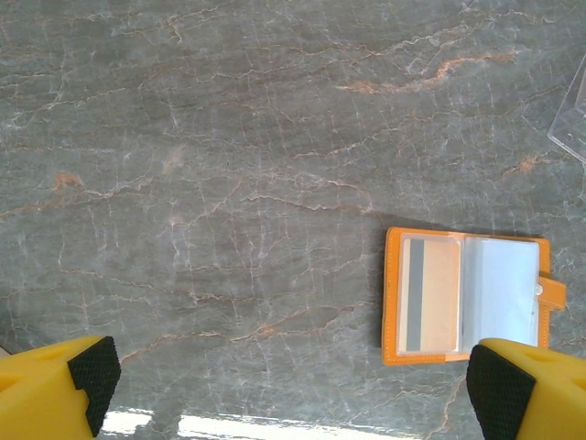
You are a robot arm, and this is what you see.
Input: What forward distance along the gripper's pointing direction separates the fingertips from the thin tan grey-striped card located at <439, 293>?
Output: 6.5 inches ahead.
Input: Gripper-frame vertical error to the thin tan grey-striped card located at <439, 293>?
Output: The up/down move of the end effector in its own frame that lines it up with the thin tan grey-striped card located at <439, 293> is 4.1 inches down.
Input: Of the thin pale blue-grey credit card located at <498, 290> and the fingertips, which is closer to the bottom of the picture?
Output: The fingertips are nearer the bottom of the picture than the thin pale blue-grey credit card located at <498, 290>.
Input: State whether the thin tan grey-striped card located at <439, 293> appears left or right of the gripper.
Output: Hmm, right.
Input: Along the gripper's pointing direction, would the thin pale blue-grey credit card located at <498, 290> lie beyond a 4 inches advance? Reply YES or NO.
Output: YES
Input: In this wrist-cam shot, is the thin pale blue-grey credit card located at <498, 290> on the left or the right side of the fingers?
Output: For the thin pale blue-grey credit card located at <498, 290>, it's right.
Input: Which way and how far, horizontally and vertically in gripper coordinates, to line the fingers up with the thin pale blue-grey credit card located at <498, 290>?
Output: The alignment correction needed for the thin pale blue-grey credit card located at <498, 290> in the gripper frame is 6.6 inches right and 4.2 inches down.
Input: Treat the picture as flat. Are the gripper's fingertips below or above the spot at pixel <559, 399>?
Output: In the picture, the gripper's fingertips are above the spot at pixel <559, 399>.
